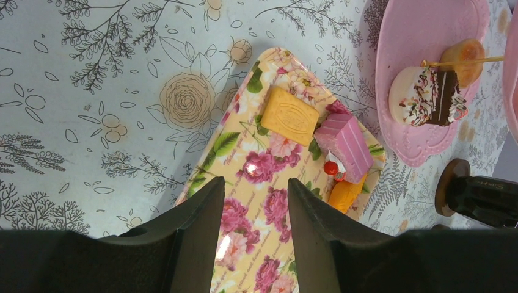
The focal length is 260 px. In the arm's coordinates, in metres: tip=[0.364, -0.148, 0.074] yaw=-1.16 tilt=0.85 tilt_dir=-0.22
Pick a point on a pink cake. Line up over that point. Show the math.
Pink cake: pixel (343, 138)
Spot straight below the gripper: (210, 158)
Error right in the picture: about 0.116 m
Error up in the picture: about 0.009 m
Picture right, in the arm's axes = (cos(yaw), sin(yaw)) = (cos(-1.16), sin(-1.16)) = (0.399, -0.917)
Picture up, in the arm's axes = (-sin(yaw), cos(yaw)) = (0.917, 0.399)
Move = error right * picture right + error up * picture up = 0.116 * (0.399, -0.917) + 0.009 * (0.917, 0.399) = (0.055, -0.103) m
New position = tip + move = (0.364, -0.148) + (0.055, -0.103) = (0.419, -0.251) m
Distance to move = sqrt(0.055^2 + (-0.103)^2) = 0.117 m
Lined up before the move (within 0.02 m)? 0.117 >= 0.02, so no
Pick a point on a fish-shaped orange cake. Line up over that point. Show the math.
Fish-shaped orange cake: pixel (346, 192)
Spot straight below the gripper: (210, 158)
Error right in the picture: about 0.142 m
Error up in the picture: about -0.052 m
Picture right, in the arm's axes = (cos(yaw), sin(yaw)) = (cos(-1.16), sin(-1.16)) = (0.399, -0.917)
Picture up, in the arm's axes = (-sin(yaw), cos(yaw)) = (0.917, 0.399)
Move = error right * picture right + error up * picture up = 0.142 * (0.399, -0.917) + (-0.052) * (0.917, 0.399) = (0.009, -0.151) m
New position = tip + move = (0.364, -0.148) + (0.009, -0.151) = (0.373, -0.299) m
Distance to move = sqrt(0.009^2 + (-0.151)^2) = 0.151 m
Lined up before the move (within 0.02 m)? 0.151 >= 0.02, so no
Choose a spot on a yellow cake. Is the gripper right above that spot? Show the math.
Yellow cake: pixel (289, 115)
Spot straight below the gripper: (210, 158)
Error right in the picture: about 0.068 m
Error up in the picture: about 0.031 m
Picture right, in the arm's axes = (cos(yaw), sin(yaw)) = (cos(-1.16), sin(-1.16)) = (0.399, -0.917)
Picture up, in the arm's axes = (-sin(yaw), cos(yaw)) = (0.917, 0.399)
Move = error right * picture right + error up * picture up = 0.068 * (0.399, -0.917) + 0.031 * (0.917, 0.399) = (0.056, -0.050) m
New position = tip + move = (0.364, -0.148) + (0.056, -0.050) = (0.420, -0.198) m
Distance to move = sqrt(0.056^2 + (-0.050)^2) = 0.075 m
Lined up (within 0.02 m)? 0.075 >= 0.02, so no
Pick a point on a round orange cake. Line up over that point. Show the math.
Round orange cake: pixel (464, 52)
Spot straight below the gripper: (210, 158)
Error right in the picture: about 0.335 m
Error up in the picture: about 0.102 m
Picture right, in the arm's axes = (cos(yaw), sin(yaw)) = (cos(-1.16), sin(-1.16)) = (0.399, -0.917)
Picture up, in the arm's axes = (-sin(yaw), cos(yaw)) = (0.917, 0.399)
Move = error right * picture right + error up * picture up = 0.335 * (0.399, -0.917) + 0.102 * (0.917, 0.399) = (0.227, -0.266) m
New position = tip + move = (0.364, -0.148) + (0.227, -0.266) = (0.591, -0.414) m
Distance to move = sqrt(0.227^2 + (-0.266)^2) = 0.350 m
Lined up before the move (within 0.02 m)? 0.350 >= 0.02, so no
